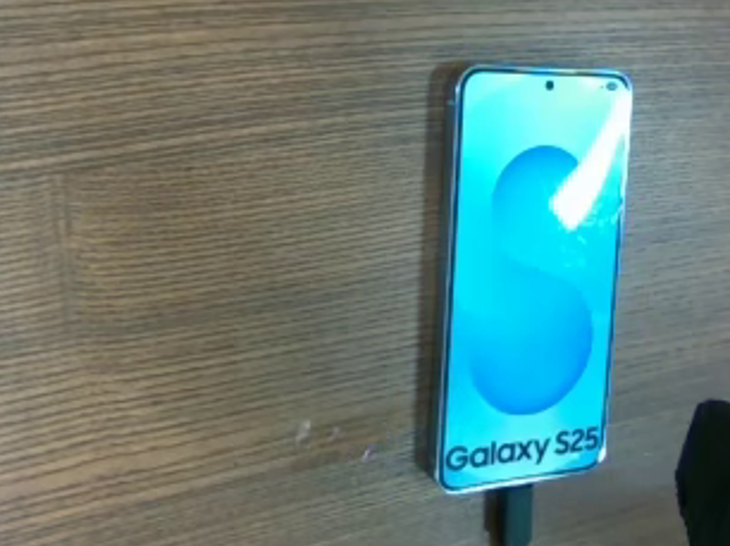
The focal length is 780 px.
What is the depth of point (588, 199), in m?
0.269
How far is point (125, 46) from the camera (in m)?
0.219
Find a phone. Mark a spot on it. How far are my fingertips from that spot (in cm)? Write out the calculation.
Where the fingertips would meet: at (303, 444), depth ≈ 9.5 cm
Phone: at (540, 118), depth ≈ 25.9 cm
Forward = object depth - fingertip depth = 25.9 - 9.5 = 16.4 cm
Right of the fingertips ≈ 7.8 cm
Down from the fingertips ≈ -5.1 cm
Total distance = sqrt(forward^2 + right^2 + down^2) = sqrt(16.4^2 + 7.8^2 + (-5.1)^2) = 18.9 cm
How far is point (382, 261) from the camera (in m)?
0.254
